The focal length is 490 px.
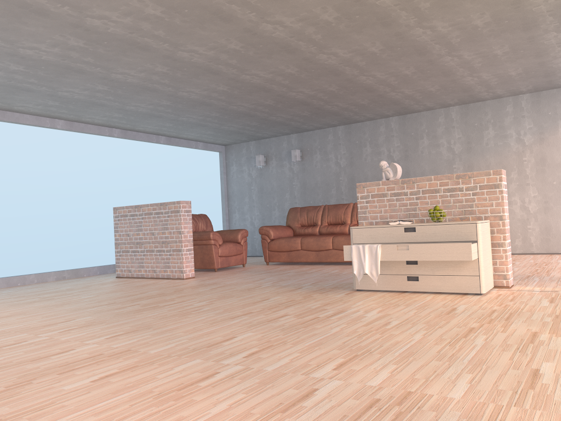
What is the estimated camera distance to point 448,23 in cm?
456

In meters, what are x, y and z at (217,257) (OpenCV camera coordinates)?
(-0.95, 0.72, 7.38)

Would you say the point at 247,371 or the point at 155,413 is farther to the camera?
the point at 247,371

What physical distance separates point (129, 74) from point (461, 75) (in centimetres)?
415

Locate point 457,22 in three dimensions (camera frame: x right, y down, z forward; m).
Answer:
(1.65, -1.76, 4.54)

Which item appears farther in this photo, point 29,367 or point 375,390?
point 29,367

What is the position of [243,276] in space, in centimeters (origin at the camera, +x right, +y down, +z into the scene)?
(-50, 88, 657)

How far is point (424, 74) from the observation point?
20.3 feet

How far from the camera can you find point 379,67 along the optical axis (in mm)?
5766

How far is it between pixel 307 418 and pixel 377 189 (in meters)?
3.52

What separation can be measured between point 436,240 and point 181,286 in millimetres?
3040

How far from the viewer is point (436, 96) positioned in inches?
290

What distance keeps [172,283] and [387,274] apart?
113 inches

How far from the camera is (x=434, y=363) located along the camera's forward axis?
87.8 inches

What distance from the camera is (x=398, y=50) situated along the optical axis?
5233 millimetres

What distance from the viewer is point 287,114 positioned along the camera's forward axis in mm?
8000

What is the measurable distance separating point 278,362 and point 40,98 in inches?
215

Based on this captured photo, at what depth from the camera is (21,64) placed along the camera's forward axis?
5.04 meters

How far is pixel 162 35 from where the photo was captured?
14.7 ft

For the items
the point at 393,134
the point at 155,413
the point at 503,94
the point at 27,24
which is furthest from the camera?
the point at 393,134

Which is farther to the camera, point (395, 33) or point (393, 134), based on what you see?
point (393, 134)

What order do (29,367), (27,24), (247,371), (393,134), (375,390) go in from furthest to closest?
(393,134) > (27,24) > (29,367) > (247,371) > (375,390)

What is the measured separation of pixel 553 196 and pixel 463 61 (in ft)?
9.59
